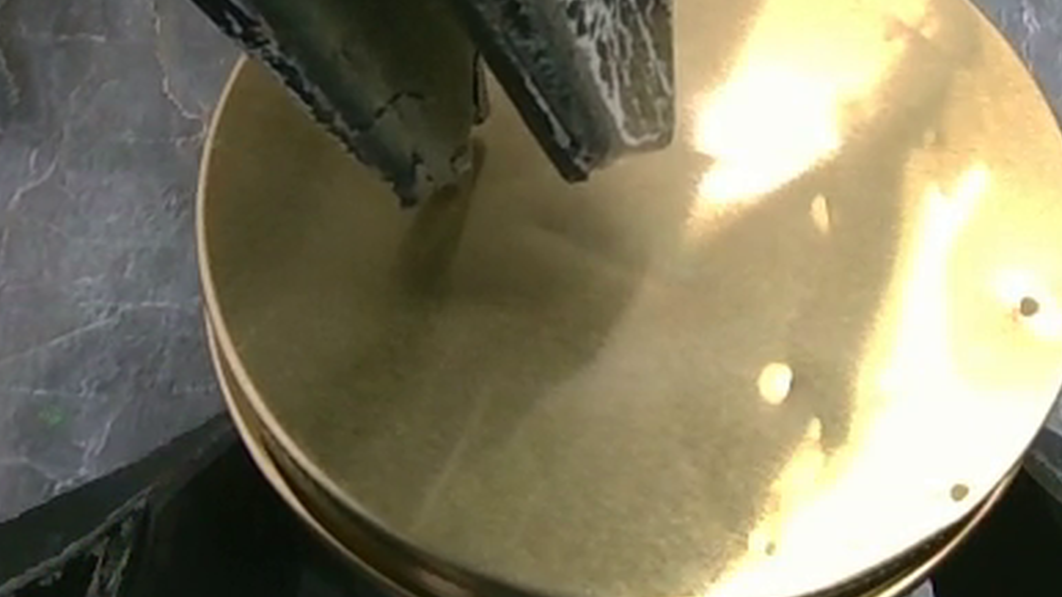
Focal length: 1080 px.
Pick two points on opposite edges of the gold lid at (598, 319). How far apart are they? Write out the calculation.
Real span ≈ 8.1 cm
Edges: (259, 470), (1052, 119)
Span in the image = sqrt((1052 - 259)^2 + (470 - 119)^2) = 867 px
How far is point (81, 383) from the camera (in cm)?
15.2
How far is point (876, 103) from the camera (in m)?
0.104
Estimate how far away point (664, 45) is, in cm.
8.3
